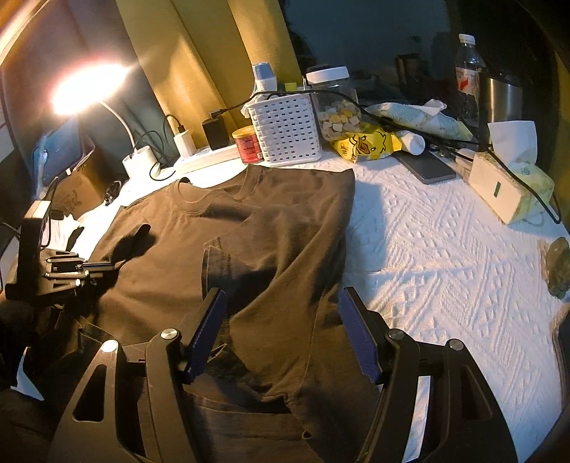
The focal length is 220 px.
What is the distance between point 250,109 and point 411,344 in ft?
1.104

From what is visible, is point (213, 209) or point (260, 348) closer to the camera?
point (260, 348)

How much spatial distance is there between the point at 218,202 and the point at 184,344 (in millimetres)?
222

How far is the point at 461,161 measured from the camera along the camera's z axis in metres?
0.233

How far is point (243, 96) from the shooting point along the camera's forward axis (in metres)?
0.393

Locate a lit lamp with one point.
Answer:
(85, 88)

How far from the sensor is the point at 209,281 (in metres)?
0.180

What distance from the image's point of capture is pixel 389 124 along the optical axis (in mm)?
271

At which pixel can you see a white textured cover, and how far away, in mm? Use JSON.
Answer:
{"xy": [445, 249], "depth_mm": 165}

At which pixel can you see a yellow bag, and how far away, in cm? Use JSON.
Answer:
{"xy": [363, 144], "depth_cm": 28.5}

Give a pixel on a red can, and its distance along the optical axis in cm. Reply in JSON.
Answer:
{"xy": [247, 144], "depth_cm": 36.5}

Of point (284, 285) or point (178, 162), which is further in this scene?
point (178, 162)

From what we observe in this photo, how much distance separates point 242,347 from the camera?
0.485 feet

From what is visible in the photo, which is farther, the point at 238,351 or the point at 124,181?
the point at 124,181

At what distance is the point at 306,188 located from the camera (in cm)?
27.7

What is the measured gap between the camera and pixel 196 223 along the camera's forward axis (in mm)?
284

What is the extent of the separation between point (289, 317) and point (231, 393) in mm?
72

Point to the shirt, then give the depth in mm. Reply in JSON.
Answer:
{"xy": [285, 220], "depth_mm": 224}

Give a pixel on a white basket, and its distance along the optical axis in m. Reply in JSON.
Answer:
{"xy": [288, 132], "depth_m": 0.312}

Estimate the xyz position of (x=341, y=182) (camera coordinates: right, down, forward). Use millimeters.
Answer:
(68, -57, 244)

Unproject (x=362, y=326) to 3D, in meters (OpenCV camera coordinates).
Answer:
(0.033, 0.039, 0.080)

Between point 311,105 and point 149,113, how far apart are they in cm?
40.2

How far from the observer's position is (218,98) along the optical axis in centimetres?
37.9
